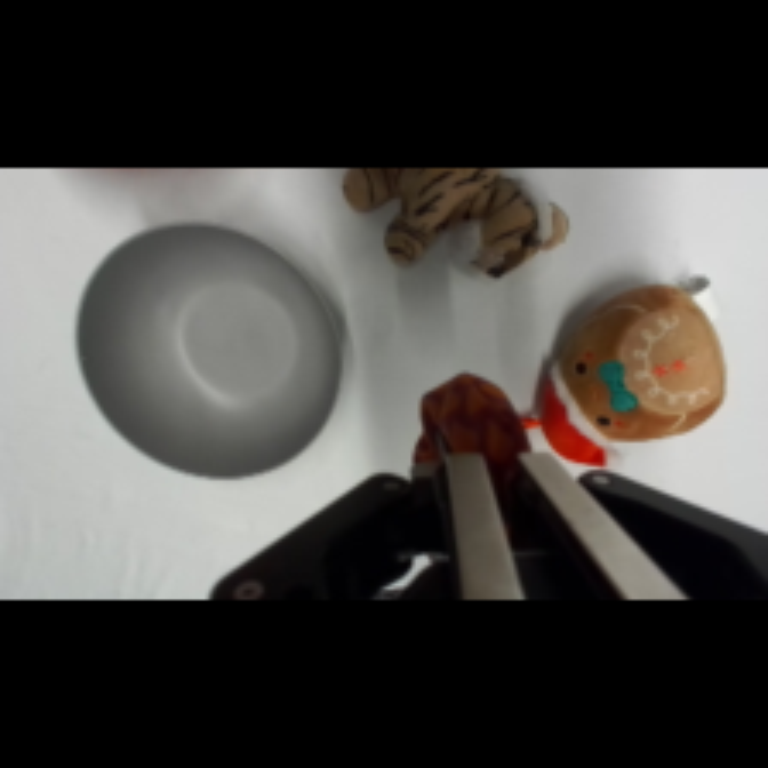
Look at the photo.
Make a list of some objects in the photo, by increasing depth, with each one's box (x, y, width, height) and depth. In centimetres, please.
- brown tiger plush toy: [343, 168, 226, 110]; 26.2 cm
- gingerbread plush toy: [538, 285, 189, 181]; 26.3 cm
- gray bowl: [79, 226, 264, 251]; 33.5 cm

